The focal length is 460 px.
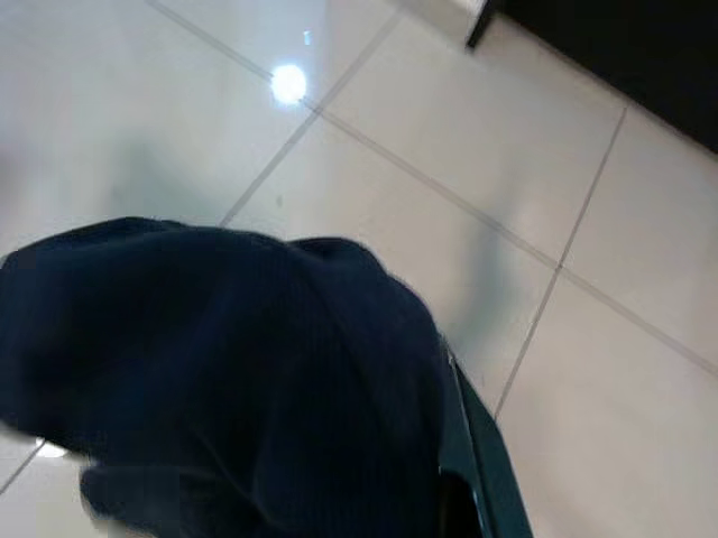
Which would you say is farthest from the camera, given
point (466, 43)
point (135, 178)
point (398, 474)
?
point (466, 43)

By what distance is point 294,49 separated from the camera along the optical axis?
3.177 ft

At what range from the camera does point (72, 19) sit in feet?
2.878

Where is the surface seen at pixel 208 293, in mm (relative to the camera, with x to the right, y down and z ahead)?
(-28, 4, 83)

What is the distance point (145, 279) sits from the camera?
8.8cm

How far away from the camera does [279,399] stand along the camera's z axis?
0.243 feet

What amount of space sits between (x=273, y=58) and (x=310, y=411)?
1.004m

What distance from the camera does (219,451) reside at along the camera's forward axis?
0.077 m

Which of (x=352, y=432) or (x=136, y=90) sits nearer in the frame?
(x=352, y=432)

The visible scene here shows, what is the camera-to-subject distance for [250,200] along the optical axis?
2.791 ft

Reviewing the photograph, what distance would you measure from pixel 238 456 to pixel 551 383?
0.896 m

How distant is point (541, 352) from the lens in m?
0.882

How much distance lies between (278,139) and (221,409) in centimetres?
87.7

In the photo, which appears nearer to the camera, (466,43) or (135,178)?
(135,178)

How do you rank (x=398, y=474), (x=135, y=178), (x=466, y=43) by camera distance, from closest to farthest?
(x=398, y=474) → (x=135, y=178) → (x=466, y=43)

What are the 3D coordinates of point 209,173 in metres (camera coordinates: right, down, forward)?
(-0.280, -0.176, 0.849)

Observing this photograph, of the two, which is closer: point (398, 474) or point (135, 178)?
point (398, 474)

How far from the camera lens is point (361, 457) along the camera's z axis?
0.223 feet

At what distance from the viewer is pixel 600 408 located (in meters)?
0.870

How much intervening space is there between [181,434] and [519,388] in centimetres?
85.7

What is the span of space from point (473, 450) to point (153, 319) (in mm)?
61

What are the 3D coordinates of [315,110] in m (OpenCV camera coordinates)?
(-0.092, -0.322, 0.935)

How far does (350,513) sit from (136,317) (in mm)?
53
